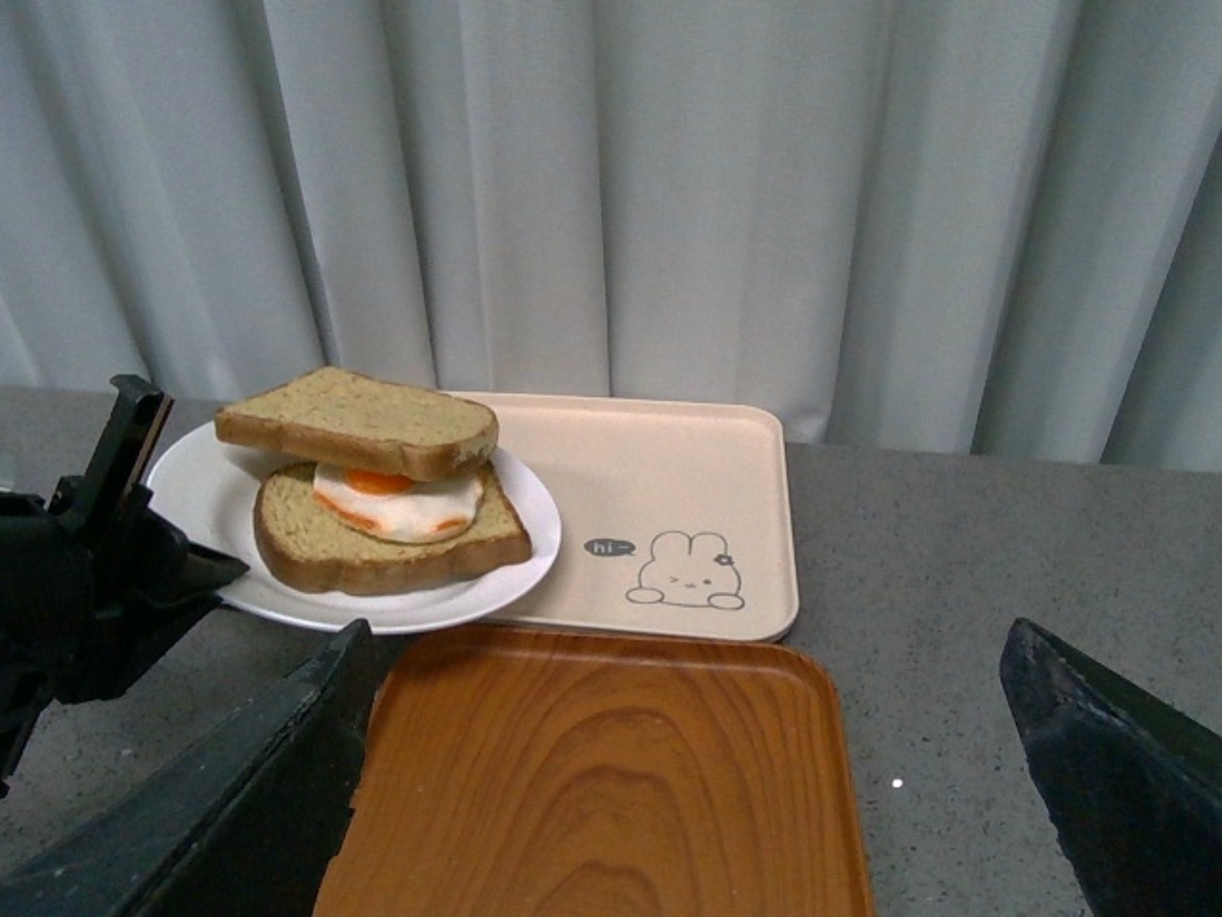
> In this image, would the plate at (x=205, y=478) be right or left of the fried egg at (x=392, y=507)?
left
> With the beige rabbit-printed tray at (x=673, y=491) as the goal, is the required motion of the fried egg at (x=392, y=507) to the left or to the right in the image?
right
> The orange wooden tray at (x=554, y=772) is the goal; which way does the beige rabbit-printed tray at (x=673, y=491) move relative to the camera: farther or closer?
closer
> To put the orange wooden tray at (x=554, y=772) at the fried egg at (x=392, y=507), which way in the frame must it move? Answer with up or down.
up
